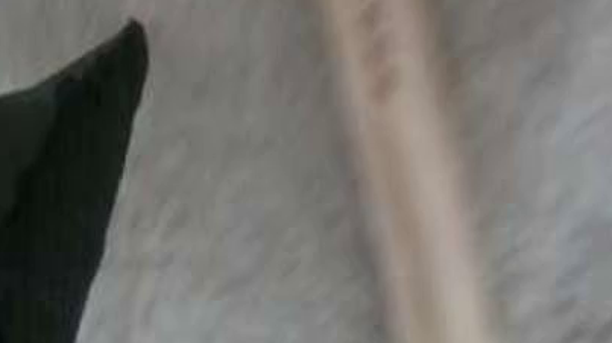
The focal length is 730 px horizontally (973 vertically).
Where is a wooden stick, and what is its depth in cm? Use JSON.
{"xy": [360, 9], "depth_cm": 12.6}
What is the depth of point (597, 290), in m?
0.149
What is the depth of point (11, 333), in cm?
8.2
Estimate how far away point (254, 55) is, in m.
0.129
